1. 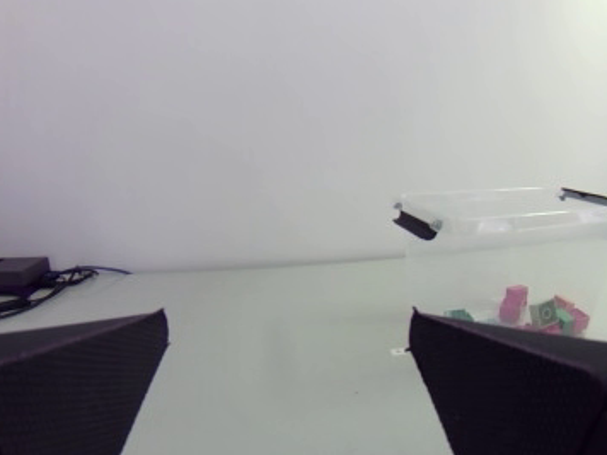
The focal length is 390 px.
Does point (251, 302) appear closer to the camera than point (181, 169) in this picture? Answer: Yes.
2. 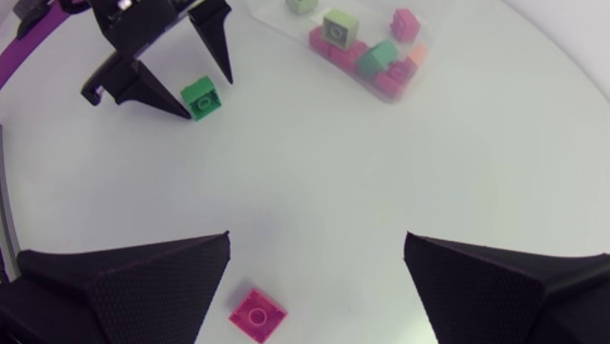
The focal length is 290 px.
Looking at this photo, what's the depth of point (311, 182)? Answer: Approx. 24.9 centimetres.
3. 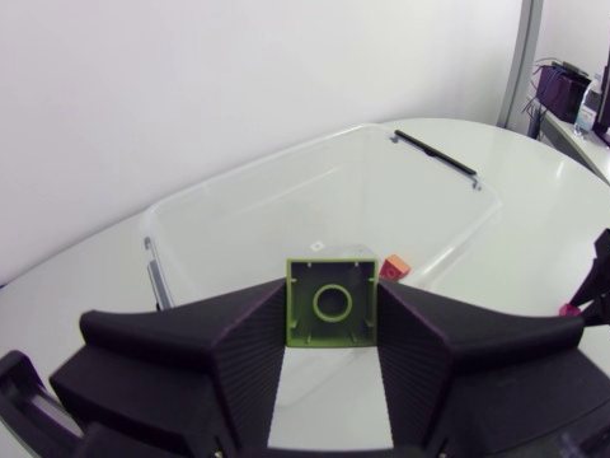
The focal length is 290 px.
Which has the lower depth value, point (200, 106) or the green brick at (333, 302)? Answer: The green brick at (333, 302).
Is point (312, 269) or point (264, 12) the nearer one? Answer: Point (312, 269).
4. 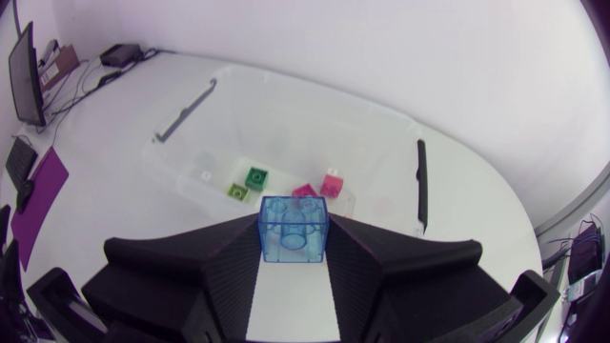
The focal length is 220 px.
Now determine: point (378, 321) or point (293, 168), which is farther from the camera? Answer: Point (293, 168).
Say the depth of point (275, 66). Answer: Approx. 58.9 centimetres.
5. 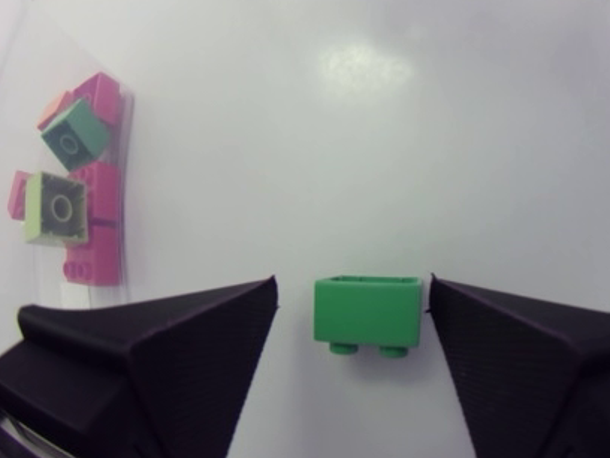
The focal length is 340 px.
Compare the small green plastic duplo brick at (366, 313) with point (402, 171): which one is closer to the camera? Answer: The small green plastic duplo brick at (366, 313).
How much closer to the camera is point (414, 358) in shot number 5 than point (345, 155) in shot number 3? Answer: 20.2 centimetres.
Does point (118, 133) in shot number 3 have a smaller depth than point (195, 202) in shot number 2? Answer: No.
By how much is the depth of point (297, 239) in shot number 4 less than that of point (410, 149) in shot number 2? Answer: 16.7 centimetres.
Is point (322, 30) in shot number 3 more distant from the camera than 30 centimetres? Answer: Yes.
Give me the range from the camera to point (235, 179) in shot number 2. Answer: Approx. 25.0 centimetres.
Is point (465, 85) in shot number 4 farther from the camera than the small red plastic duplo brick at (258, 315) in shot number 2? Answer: Yes.
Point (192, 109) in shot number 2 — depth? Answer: Approx. 26.0 centimetres.
